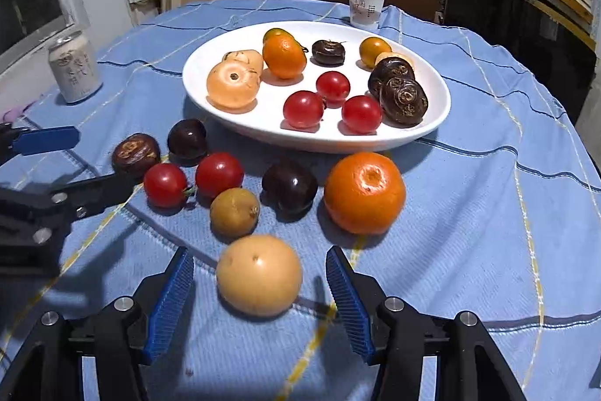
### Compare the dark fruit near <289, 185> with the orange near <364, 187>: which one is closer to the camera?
orange

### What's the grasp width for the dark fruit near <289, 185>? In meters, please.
0.033

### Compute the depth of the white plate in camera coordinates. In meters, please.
0.154

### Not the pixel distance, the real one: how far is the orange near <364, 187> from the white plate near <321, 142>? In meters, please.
0.039

